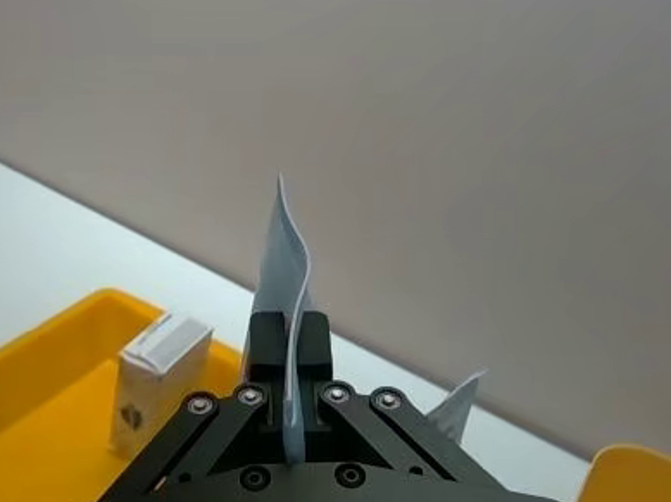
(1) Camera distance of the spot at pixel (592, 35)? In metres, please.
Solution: 0.451 m.
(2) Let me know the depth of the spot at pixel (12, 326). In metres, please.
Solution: 0.587 m.
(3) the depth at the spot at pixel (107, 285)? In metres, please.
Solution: 0.661 m.
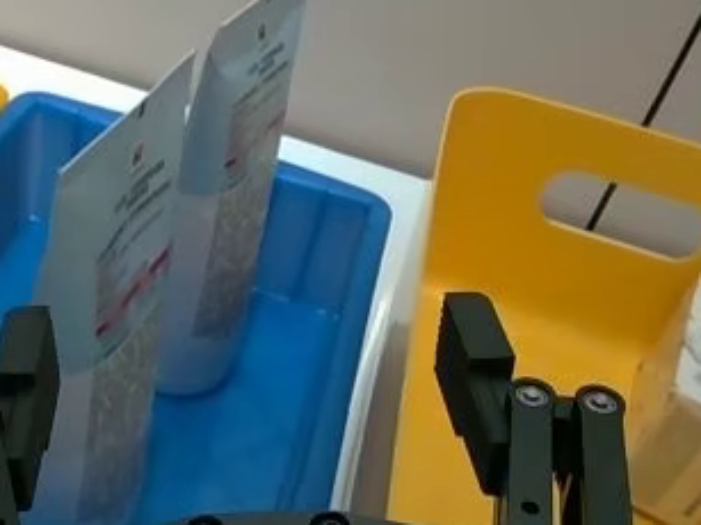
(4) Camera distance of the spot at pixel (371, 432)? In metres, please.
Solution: 0.378 m.
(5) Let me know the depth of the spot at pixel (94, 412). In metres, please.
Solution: 0.235 m.
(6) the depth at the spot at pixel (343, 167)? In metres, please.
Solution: 0.553 m.
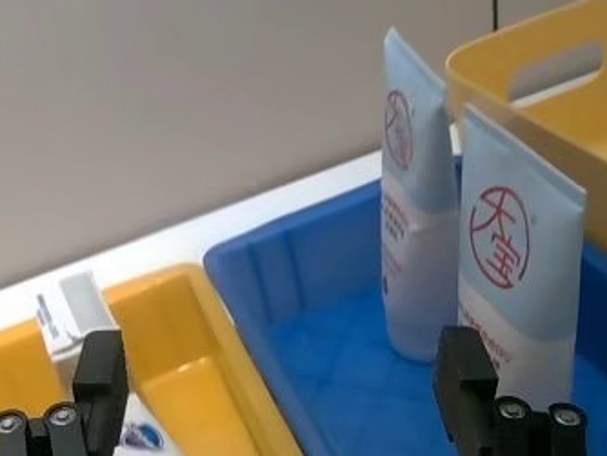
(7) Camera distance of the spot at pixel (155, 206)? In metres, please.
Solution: 0.573 m.
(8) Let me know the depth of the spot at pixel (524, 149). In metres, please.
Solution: 0.240 m.
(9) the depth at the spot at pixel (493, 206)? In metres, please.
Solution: 0.261 m.
